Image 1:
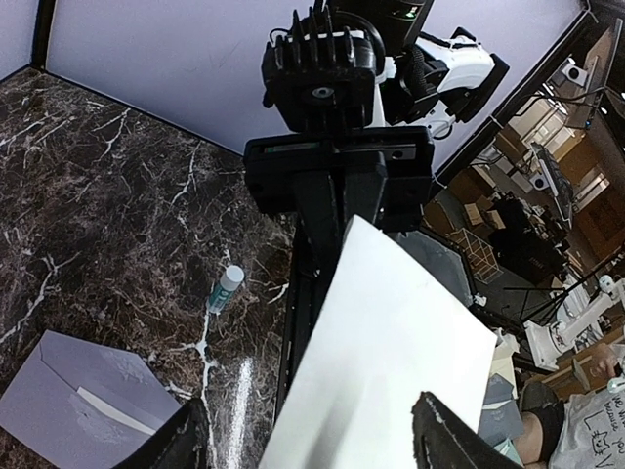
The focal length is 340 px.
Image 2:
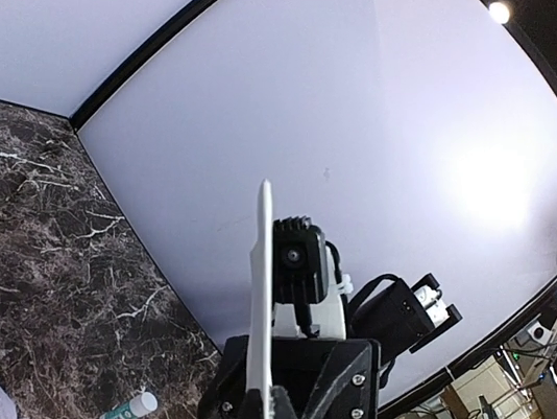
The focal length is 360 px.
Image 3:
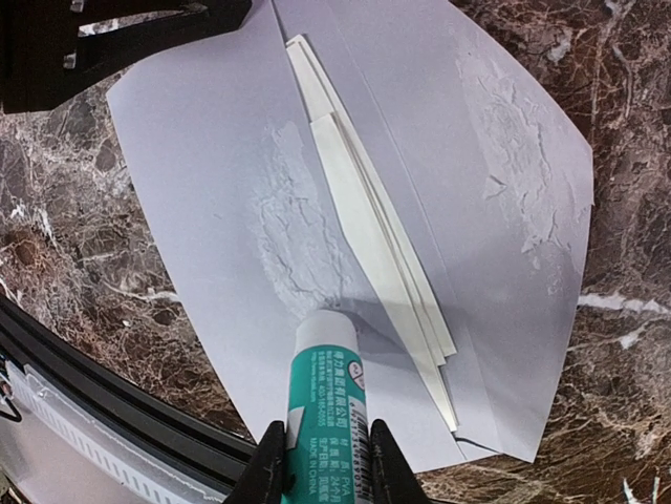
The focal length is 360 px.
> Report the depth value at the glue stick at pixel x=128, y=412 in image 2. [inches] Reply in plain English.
Its depth is about 13.0 in.
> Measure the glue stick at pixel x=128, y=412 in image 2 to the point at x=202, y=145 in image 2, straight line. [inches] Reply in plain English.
Around 22.5 in.
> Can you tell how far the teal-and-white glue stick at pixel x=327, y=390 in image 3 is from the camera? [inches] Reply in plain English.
3.6 in, roughly.
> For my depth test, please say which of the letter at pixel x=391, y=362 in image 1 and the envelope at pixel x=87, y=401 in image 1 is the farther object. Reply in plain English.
The envelope is more distant.
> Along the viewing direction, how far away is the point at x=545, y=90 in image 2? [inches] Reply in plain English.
24.8 in from the camera.
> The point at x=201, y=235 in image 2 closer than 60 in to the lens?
Yes.
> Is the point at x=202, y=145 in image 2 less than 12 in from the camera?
No.
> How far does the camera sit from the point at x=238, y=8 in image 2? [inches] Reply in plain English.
Depth: 29.6 in.
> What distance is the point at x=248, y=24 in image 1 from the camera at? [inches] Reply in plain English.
Depth: 21.3 in.
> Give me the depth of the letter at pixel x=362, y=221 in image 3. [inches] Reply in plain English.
Estimated at 4.8 in.
